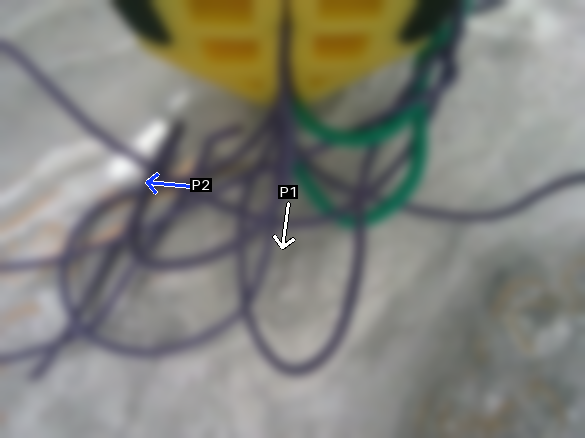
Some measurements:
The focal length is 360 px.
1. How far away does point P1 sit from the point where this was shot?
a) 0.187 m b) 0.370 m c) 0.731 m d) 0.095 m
d) 0.095 m
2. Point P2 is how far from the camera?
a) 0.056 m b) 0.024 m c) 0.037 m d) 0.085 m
d) 0.085 m
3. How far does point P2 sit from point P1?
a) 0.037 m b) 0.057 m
a) 0.037 m
